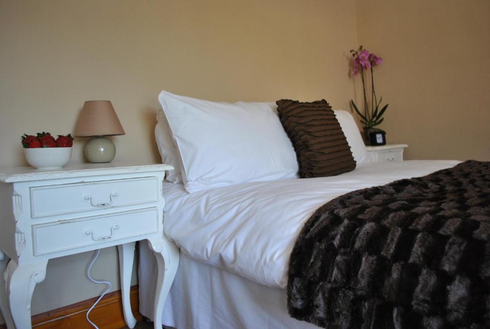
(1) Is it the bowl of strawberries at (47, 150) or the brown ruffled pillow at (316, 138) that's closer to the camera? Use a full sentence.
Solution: Between the brown ruffled pillow at (316, 138) and the bowl of strawberries at (47, 150), the nearer to the camera turns out to be the bowl of strawberries.
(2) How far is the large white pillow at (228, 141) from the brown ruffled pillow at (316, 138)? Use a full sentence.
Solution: The real-world distance between the large white pillow at (228, 141) and the brown ruffled pillow at (316, 138) is approximately 46.3 cm.
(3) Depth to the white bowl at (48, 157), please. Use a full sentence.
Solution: From where the picture was taken, the white bowl at (48, 157) is about 182.7 cm away.
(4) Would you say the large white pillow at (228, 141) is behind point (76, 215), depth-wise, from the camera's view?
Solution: yes
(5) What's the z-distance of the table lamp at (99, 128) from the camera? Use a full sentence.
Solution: The estimated depth of the table lamp at (99, 128) from the camera is 205.7 cm.
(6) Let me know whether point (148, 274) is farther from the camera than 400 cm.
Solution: no
